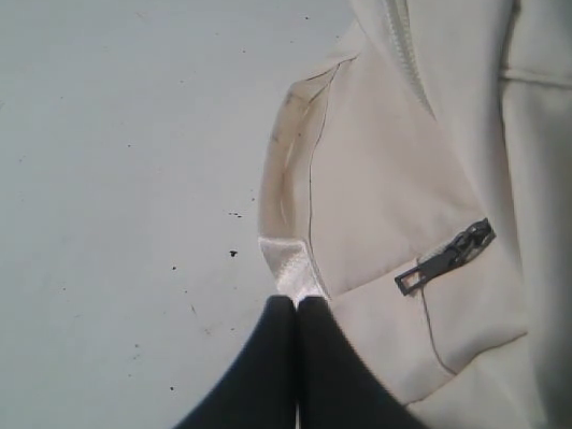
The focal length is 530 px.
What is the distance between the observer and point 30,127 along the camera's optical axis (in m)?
0.398

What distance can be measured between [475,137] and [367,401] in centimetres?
8.2

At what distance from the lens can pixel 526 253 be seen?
0.132 m

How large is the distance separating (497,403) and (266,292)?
0.133 m

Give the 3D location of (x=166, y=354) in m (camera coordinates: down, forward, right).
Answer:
(0.065, 0.252, -0.056)

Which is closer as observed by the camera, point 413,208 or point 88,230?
point 413,208

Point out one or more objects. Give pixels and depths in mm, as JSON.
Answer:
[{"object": "outer pocket", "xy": [398, 229], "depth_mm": 222}]

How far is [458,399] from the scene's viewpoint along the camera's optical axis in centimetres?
17.2

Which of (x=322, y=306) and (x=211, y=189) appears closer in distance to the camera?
(x=322, y=306)

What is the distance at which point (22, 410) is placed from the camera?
9.43 inches

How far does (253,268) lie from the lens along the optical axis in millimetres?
282

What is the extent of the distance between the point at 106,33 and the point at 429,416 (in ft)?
1.488

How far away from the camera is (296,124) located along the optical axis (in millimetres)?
330

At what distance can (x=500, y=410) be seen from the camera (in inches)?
6.21

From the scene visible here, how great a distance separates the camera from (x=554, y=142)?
11.9cm

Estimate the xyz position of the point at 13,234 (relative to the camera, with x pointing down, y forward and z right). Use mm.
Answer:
(12, 317, -161)

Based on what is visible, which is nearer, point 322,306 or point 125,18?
point 322,306

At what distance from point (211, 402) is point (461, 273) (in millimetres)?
132
